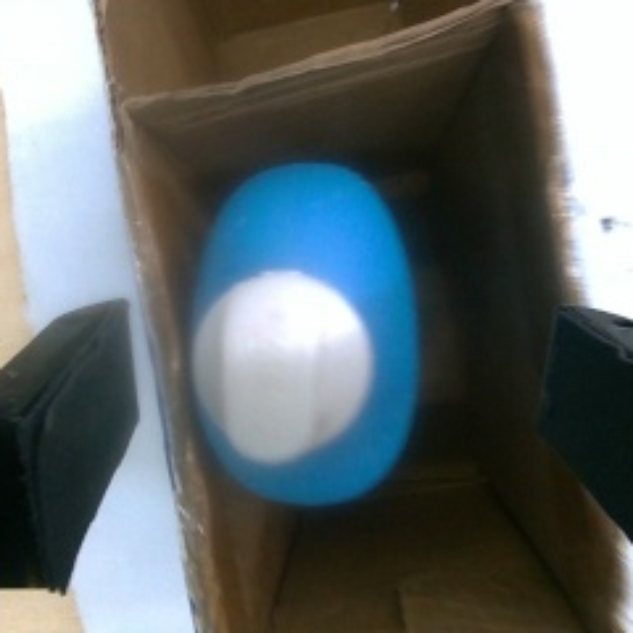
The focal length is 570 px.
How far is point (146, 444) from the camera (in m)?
0.31
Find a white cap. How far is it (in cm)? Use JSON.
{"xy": [283, 362], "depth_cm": 9.5}
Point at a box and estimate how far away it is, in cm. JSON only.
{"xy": [396, 88], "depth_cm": 15.8}
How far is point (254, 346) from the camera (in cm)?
9.7
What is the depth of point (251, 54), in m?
0.30
